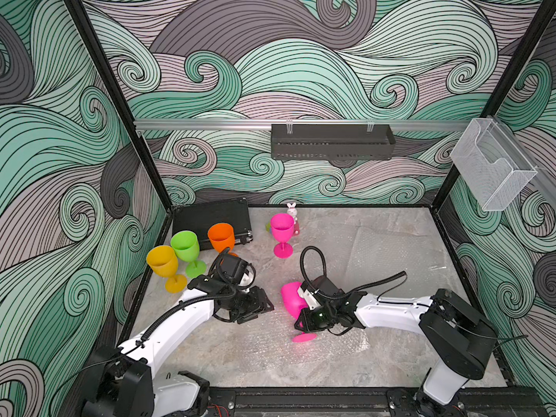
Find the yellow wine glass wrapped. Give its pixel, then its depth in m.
(162, 259), 0.861 m
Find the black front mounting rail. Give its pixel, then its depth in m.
(520, 400), 0.744 m
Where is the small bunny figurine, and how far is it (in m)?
(291, 209), 1.120 m
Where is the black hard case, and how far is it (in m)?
(193, 217), 1.262 m
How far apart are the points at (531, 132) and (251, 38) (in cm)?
83.1
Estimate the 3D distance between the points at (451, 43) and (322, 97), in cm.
38.2
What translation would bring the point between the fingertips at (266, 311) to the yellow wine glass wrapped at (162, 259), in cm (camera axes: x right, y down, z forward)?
-32.1, -14.7, 4.1
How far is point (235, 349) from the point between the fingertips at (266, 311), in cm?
15.8
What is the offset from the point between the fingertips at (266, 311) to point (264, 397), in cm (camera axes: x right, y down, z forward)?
-0.3, 22.3, -4.4
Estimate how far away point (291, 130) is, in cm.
96.4
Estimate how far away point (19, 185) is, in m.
0.585
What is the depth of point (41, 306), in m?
0.642
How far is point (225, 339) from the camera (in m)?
0.867
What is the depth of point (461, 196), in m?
1.110
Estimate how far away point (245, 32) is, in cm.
78.3
